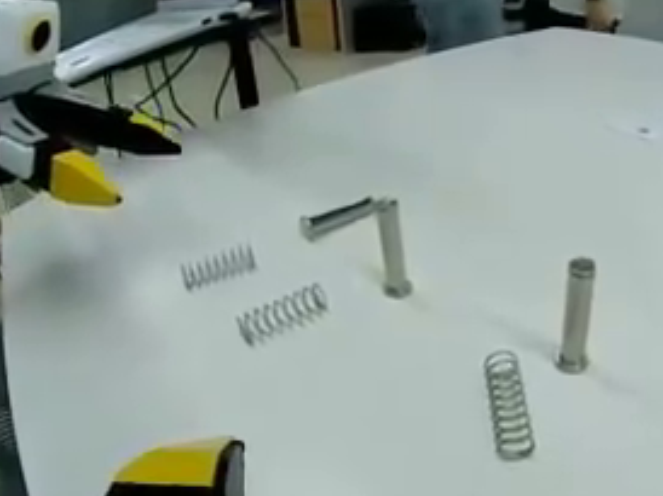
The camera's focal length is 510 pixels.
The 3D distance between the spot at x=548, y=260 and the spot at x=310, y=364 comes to 158 mm.
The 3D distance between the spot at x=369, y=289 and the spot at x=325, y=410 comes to 95 mm.
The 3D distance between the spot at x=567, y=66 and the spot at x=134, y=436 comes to 788 mm.
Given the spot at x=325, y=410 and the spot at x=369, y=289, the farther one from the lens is the spot at x=369, y=289.
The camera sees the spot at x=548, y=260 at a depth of 297 mm.
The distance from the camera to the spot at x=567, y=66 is 727 mm.
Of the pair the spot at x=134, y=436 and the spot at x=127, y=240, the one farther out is the spot at x=127, y=240.
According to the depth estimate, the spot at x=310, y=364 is 259 mm from the camera.
